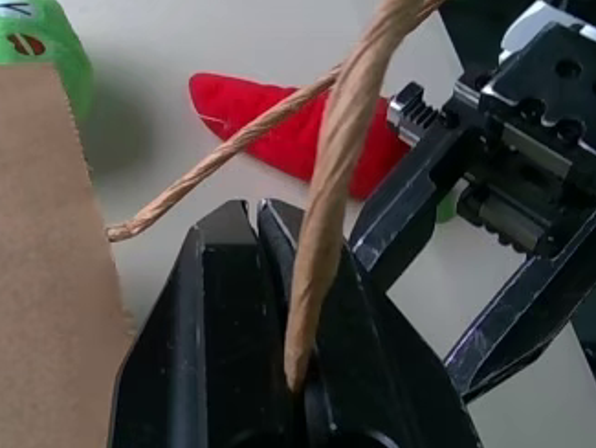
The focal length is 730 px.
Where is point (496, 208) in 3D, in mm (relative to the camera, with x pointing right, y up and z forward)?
(47, 4, 180)

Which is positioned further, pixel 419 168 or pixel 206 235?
pixel 419 168

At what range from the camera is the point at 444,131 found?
0.570 ft

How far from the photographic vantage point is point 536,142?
0.534ft

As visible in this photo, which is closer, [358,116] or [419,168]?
[358,116]

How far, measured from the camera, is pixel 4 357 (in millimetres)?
118

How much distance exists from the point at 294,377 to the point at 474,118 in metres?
0.120

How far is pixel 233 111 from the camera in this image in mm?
299

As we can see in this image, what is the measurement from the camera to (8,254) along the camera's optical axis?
128 millimetres

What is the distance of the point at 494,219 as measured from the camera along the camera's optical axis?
0.182m

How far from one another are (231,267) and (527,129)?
10.9 centimetres

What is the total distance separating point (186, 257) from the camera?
0.078 metres

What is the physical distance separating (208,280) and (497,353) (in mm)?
98

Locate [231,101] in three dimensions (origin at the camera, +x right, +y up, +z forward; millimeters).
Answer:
(-28, 52, 302)

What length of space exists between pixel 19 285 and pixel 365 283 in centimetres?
7.6

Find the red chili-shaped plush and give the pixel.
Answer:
(298,123)

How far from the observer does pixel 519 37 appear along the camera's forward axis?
0.620 feet
